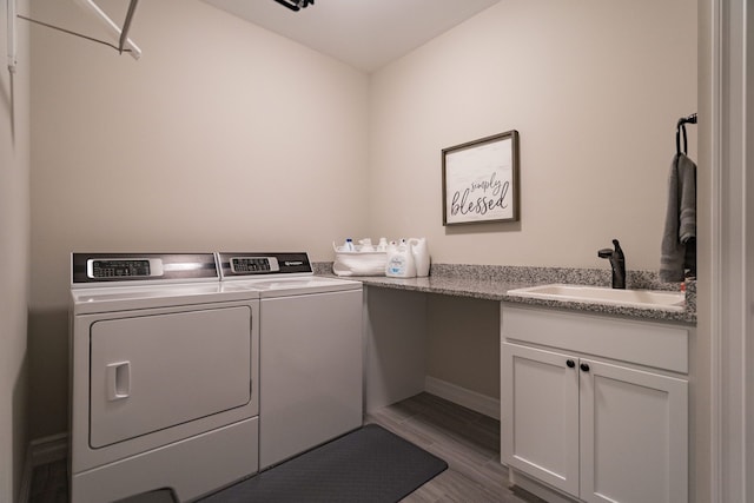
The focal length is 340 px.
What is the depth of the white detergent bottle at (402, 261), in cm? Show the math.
Endpoints: (402, 239), (402, 278)
True size ~ 27.8 cm
Apparent size = 278 - 239 = 39 px
Depth = focal length * true size / apparent size = 340 * 27.8 / 39 = 242.4 cm
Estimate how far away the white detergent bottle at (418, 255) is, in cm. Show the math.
Endpoints: (417, 238), (425, 277)
True size ~ 29.2 cm
Apparent size = sqrt((425 - 417)**2 + (277 - 238)**2) = 40 px
Depth = focal length * true size / apparent size = 340 * 29.2 / 40 = 248.2 cm
